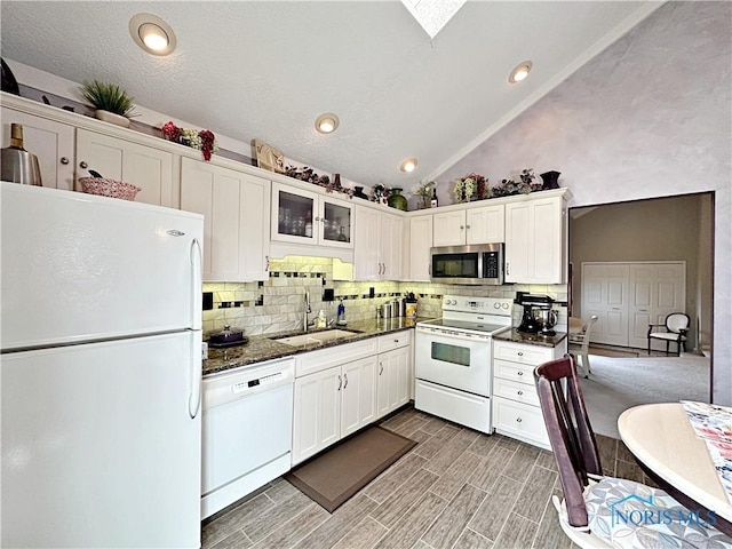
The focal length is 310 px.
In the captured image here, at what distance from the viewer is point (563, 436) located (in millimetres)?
1293

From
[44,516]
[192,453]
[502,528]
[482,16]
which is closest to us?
[44,516]

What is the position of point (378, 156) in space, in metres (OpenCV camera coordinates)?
(0.13, -1.29, 3.38)

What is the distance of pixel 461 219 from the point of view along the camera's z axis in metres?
3.47

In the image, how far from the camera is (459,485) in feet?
7.35

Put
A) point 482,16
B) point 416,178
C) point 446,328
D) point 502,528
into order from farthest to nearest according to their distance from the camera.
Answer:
point 416,178 > point 446,328 > point 482,16 > point 502,528

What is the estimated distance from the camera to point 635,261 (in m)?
2.77

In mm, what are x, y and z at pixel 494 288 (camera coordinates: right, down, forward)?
(1484, 165, 3570)

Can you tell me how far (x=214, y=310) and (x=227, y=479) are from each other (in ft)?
3.81

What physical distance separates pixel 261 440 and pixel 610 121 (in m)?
4.07

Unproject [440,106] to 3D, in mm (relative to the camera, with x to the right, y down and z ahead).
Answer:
(734, -1641, 3033)

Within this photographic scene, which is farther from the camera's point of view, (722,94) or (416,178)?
(416,178)

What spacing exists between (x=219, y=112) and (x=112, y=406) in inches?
79.8

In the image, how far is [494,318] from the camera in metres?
3.45

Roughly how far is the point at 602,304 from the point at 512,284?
809 millimetres

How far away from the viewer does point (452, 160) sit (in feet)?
12.8

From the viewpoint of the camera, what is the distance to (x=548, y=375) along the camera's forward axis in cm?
145

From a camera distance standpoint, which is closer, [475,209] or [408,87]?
[408,87]

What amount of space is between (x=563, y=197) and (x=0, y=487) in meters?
3.96

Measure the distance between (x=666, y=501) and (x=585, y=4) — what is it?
333cm

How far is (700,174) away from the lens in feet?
8.48

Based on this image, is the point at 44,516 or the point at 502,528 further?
the point at 502,528

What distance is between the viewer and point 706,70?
2555 millimetres
